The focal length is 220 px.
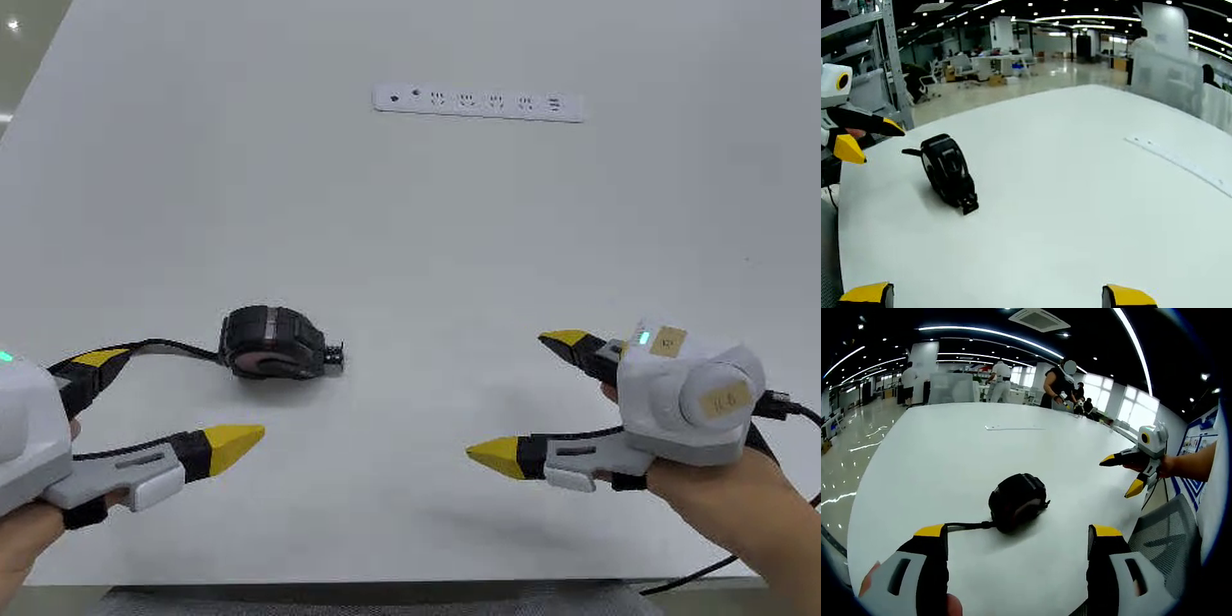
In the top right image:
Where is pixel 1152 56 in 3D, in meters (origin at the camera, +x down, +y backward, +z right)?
(-0.563, -0.979, 0.718)

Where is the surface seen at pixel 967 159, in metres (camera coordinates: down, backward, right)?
(0.008, -0.377, -0.107)

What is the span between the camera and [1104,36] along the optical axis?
538.8 cm

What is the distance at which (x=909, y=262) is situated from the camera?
18.9cm

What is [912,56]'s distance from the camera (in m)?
4.860

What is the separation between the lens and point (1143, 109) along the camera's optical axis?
0.656m

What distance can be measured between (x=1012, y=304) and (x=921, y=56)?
20.622ft

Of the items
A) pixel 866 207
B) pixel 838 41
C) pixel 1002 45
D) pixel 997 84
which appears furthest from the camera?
pixel 1002 45

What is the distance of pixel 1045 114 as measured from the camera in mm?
572

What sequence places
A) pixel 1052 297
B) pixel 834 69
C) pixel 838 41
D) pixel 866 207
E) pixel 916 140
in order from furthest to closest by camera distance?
1. pixel 838 41
2. pixel 916 140
3. pixel 866 207
4. pixel 834 69
5. pixel 1052 297

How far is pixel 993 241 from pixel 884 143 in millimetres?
458

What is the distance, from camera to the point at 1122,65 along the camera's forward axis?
5.169 metres

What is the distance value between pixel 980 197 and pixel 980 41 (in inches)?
252.02

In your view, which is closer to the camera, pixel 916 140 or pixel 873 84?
pixel 916 140

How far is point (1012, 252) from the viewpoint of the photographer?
0.688 ft

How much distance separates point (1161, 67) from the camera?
0.956 metres

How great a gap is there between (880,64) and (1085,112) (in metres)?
1.440

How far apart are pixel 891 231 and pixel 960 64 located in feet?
17.290

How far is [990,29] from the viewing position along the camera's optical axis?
5.370m

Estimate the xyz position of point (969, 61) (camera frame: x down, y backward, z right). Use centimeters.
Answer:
(-227.9, -476.4, -131.5)

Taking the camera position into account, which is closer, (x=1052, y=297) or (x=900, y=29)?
(x=1052, y=297)

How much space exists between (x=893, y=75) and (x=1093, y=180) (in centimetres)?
100.7

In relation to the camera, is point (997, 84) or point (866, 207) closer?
point (866, 207)
